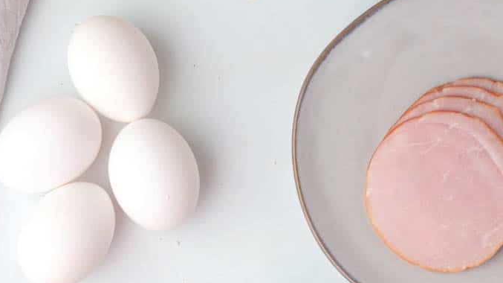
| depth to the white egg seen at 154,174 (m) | 0.55 |
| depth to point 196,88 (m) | 0.59 |
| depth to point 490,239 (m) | 0.56 |
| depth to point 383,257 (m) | 0.57 |
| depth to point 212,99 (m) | 0.59 |
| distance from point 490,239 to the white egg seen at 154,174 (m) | 0.17 |
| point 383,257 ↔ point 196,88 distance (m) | 0.13 |
